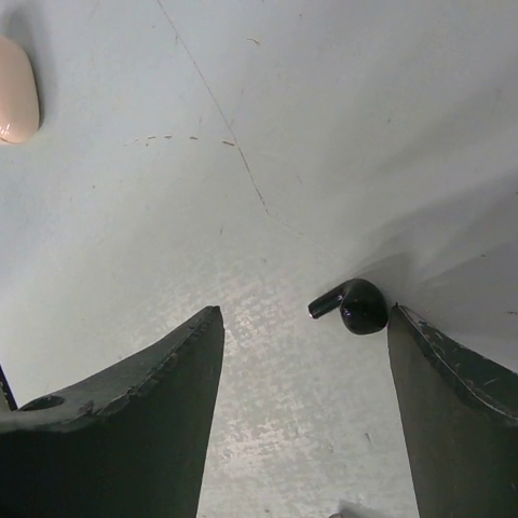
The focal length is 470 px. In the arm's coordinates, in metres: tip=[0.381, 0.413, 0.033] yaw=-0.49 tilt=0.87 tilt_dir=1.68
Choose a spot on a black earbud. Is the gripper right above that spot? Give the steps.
Black earbud: at (356, 296)
Where the gripper would land: (333, 301)
Gap right in the image: about 0.012 m
Gap up in the image: about 0.005 m
Image right, in the arm's axes = (cos(yaw), sin(yaw)) = (cos(-0.49), sin(-0.49)) = (0.882, -0.471)
Image up, in the arm's axes = (-sin(yaw), cos(yaw)) = (0.471, 0.882)
Move = gap right * image right + gap up * image up = 0.012 * (0.882, -0.471) + 0.005 * (0.471, 0.882) = (0.013, -0.001) m
Goal = tip + move = (0.381, 0.413) + (0.013, -0.001) = (0.394, 0.412) m
Length of the move = sqrt(0.013^2 + (-0.001)^2) = 0.013 m
Lined up (within 0.02 m)? 0.013 < 0.02, so yes
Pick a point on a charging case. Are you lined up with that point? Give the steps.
Charging case: at (0, 89)
Where the gripper would land: (333, 301)
Gap right in the image: about -0.183 m
Gap up in the image: about 0.085 m
Image right, in the arm's axes = (cos(yaw), sin(yaw)) = (cos(-0.49), sin(-0.49)) = (0.882, -0.471)
Image up, in the arm's axes = (-sin(yaw), cos(yaw)) = (0.471, 0.882)
Move = gap right * image right + gap up * image up = -0.183 * (0.882, -0.471) + 0.085 * (0.471, 0.882) = (-0.121, 0.161) m
Goal = tip + move = (0.381, 0.413) + (-0.121, 0.161) = (0.260, 0.574) m
Length of the move = sqrt((-0.121)^2 + 0.161^2) = 0.201 m
Lined up (within 0.02 m)? 0.201 >= 0.02, so no
